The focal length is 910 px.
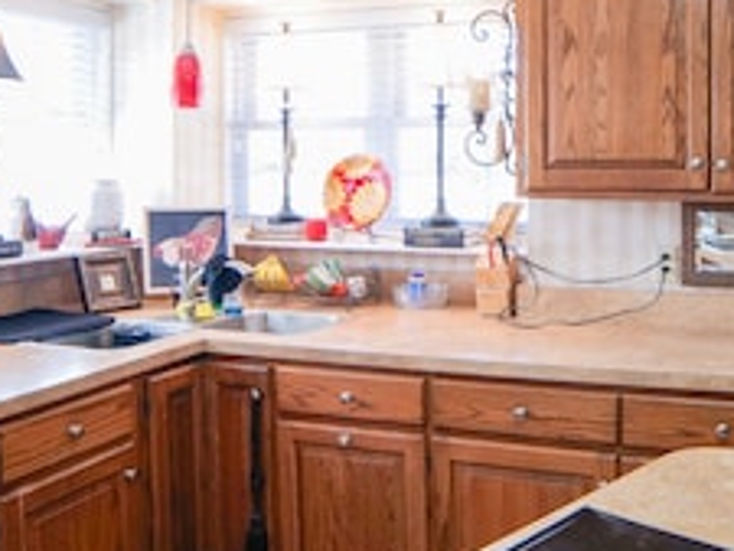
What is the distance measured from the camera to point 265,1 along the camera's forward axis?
3566 mm

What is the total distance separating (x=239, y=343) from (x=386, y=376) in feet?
1.58

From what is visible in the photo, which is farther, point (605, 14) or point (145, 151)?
point (145, 151)

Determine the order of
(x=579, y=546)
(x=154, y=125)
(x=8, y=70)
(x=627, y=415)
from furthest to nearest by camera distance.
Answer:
(x=154, y=125) > (x=8, y=70) > (x=627, y=415) > (x=579, y=546)

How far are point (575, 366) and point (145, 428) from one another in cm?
122

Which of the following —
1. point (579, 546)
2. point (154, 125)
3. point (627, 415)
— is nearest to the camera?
point (579, 546)

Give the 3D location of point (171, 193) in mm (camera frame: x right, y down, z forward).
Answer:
(-731, -331, 3700)

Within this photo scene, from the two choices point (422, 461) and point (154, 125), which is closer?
point (422, 461)

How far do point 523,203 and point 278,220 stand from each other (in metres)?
1.04

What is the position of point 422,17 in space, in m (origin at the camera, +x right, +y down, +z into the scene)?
(0.22, -0.98, 3.40)

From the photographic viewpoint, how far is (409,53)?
3.45 meters

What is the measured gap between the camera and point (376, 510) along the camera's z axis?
8.96ft

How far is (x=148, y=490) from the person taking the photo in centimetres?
279

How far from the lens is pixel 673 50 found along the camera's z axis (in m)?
2.51

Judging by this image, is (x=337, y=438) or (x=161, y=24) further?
(x=161, y=24)

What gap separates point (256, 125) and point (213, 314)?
3.01 ft

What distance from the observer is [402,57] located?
3462mm

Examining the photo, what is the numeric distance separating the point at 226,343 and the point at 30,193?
1.10m

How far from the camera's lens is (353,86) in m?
3.58

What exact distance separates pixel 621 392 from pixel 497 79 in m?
1.35

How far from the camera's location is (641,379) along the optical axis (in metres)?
2.33

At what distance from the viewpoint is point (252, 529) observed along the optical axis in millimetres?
2904

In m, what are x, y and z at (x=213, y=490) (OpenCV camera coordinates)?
(-0.44, 0.64, 2.97)
